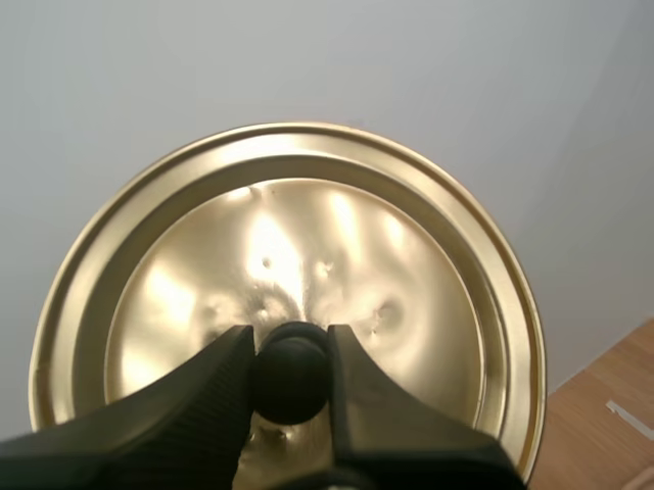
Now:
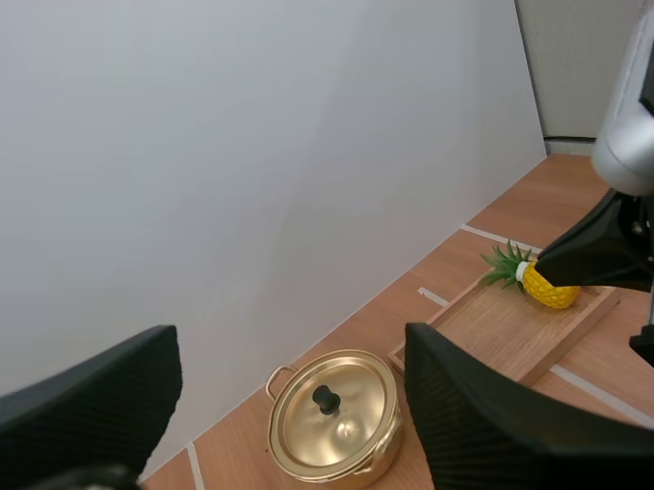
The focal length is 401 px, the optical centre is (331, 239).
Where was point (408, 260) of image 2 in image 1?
[585, 357]
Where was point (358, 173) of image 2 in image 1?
[550, 272]
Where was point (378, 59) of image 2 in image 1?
[598, 137]
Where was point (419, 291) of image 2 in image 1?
[609, 406]
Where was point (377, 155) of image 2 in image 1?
[575, 249]
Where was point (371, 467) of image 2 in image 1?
out of view
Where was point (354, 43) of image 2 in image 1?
[574, 121]
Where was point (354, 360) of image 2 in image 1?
out of view
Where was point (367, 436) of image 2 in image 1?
out of view
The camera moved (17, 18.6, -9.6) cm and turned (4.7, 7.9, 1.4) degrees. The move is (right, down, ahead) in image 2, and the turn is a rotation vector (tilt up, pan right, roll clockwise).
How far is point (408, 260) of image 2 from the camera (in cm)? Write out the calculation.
In image 1: (585, 357)
Lens distortion: small
Without the rotation = (585, 357) rotated by (-4.7, -7.9, -1.4) degrees = (522, 378)
Parallax in y = 378 - 260 = 118 px
Pixels from centre = 378 - 239 = 139 px
Depth = (focal length · move down - pixels from centre · move ahead) / parallax = (401 · 18.6 - 139 · (-9.6)) / 118 = (7458.6 - (-1334.4)) / 118 = 8793 / 118 = 74.5 cm
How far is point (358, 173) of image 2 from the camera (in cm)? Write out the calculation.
In image 1: (550, 272)
Lens distortion: small
Without the rotation = (550, 272) rotated by (-4.7, -7.9, -1.4) degrees = (486, 298)
Parallax in x = 486 - 358 = 128 px
Pixels from centre = 486 - 331 = 155 px
Depth = (focal length · move right - pixels from centre · move ahead) / parallax = (401 · 17 - 155 · (-9.6)) / 128 = (6817 - (-1488)) / 128 = 8305 / 128 = 64.9 cm
